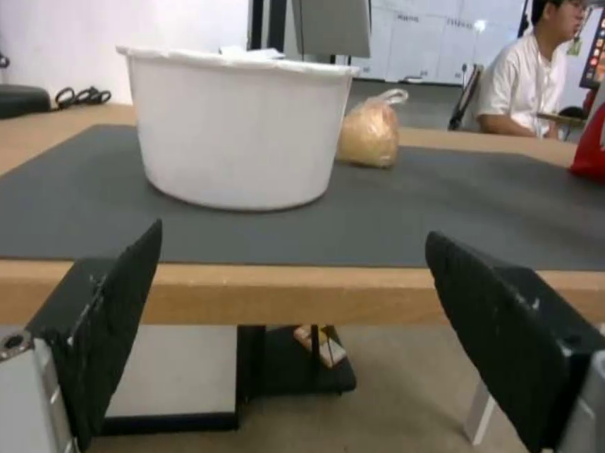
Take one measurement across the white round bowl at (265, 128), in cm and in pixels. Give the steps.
Real size ≈ 18.4 cm
Edge pixels: (137, 128), (340, 129)
Size in pixels = √((340 - 137)² + (129 - 128)²) = 203 px
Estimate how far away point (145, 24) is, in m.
0.745
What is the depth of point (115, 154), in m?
0.410
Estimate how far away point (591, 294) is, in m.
0.258
